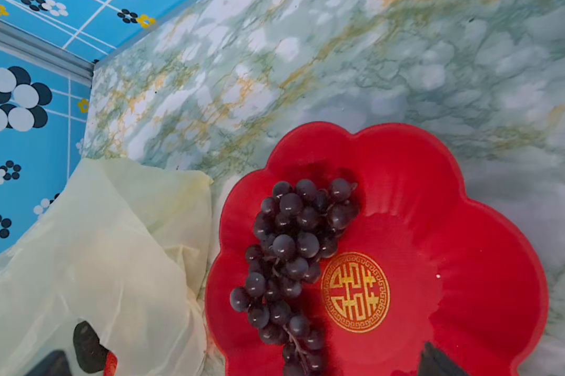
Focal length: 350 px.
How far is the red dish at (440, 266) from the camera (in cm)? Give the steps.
True span ≈ 24.9 cm
Edges: (205, 304), (547, 310)
Apparent span = √((547 - 205)² + (310 - 304)²) = 342 px
Distance = focal length × true span / apparent span = 350 × 24.9 / 342 = 25.5 cm
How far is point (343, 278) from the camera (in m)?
0.301
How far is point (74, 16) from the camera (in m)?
0.670
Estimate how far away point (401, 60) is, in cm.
31.1
